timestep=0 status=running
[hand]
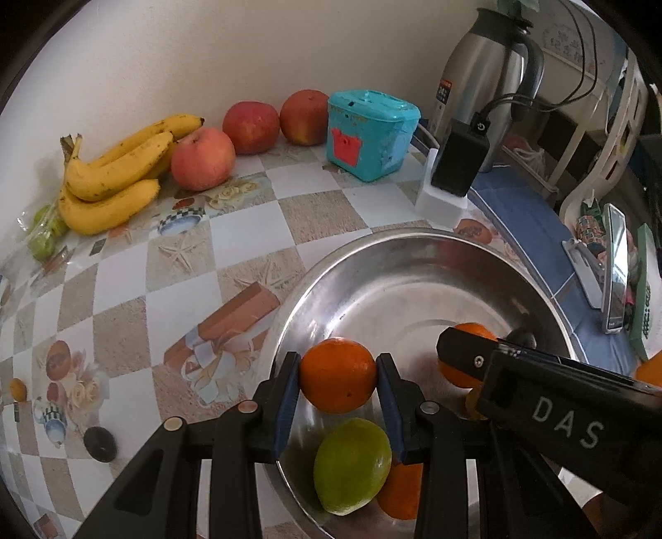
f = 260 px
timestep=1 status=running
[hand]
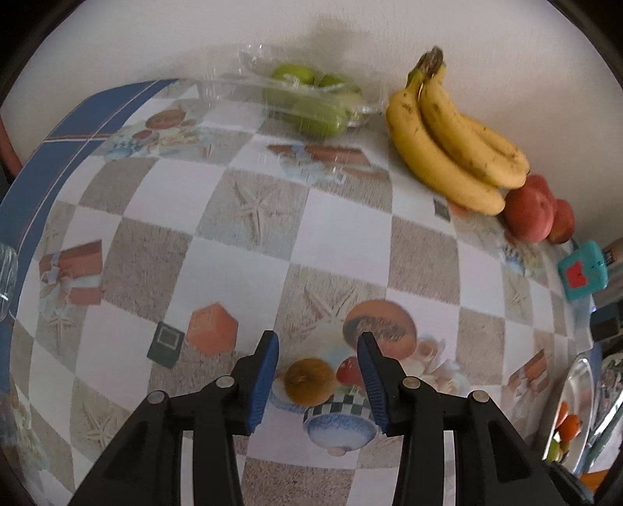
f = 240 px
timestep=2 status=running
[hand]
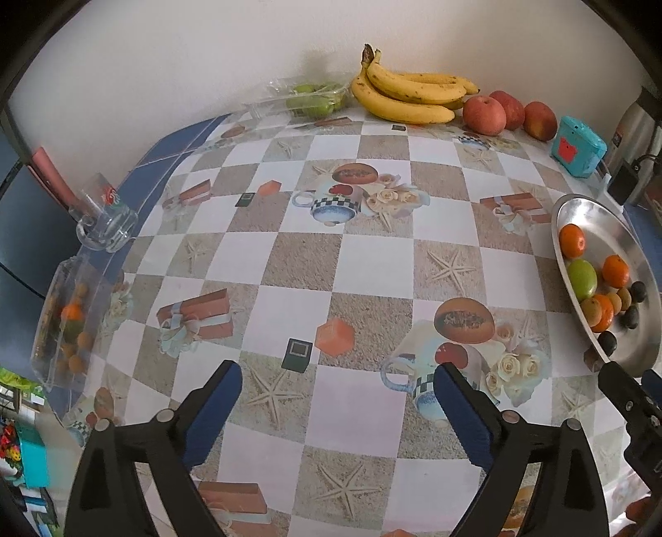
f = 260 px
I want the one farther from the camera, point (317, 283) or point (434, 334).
point (317, 283)
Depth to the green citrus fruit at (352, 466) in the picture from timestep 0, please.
around 9.9 cm
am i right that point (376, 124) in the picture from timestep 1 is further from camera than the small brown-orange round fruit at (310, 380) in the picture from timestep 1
yes
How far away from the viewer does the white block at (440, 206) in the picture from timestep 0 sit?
around 22.0 cm
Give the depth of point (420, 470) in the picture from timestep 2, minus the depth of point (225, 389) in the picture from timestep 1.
6.7 cm
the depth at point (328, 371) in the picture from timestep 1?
around 11.8 cm
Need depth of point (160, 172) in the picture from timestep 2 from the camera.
around 38.2 cm
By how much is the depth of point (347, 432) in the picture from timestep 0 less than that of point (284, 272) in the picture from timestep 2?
11.4 cm
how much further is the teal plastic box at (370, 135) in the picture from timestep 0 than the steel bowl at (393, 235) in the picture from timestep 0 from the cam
around 3.4 cm
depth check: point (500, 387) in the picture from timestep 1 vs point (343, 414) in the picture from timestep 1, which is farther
point (500, 387) in the picture from timestep 1
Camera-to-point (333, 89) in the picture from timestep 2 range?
around 33.6 cm
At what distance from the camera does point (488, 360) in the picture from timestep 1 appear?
around 15.3 cm
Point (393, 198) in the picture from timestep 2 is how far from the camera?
around 25.0 cm
